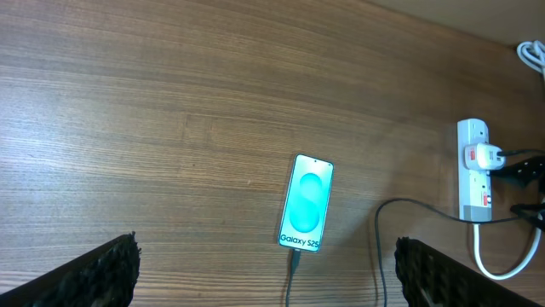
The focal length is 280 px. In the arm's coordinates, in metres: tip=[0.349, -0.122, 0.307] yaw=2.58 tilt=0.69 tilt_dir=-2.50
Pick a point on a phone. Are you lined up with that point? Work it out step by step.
Phone: pixel (311, 180)
Going straight down, the gripper lands at: (208, 215)
Error right in the image ≈ 0.159 m
Error up in the image ≈ 0.055 m
Image right, in the arm's axes = (cos(yaw), sin(yaw)) = (cos(2.58), sin(2.58)) = (-0.846, 0.533)
Image up, in the arm's axes = (-sin(yaw), cos(yaw)) = (-0.533, -0.846)
Move = error right * image right + error up * image up = 0.159 * (-0.846, 0.533) + 0.055 * (-0.533, -0.846) = (-0.164, 0.038) m
Goal = tip + move = (0.349, -0.122) + (-0.164, 0.038) = (0.185, -0.084) m
Length of the move = sqrt((-0.164)^2 + 0.038^2) = 0.168 m
Lined up (within 0.02 m)? 0.168 >= 0.02, so no
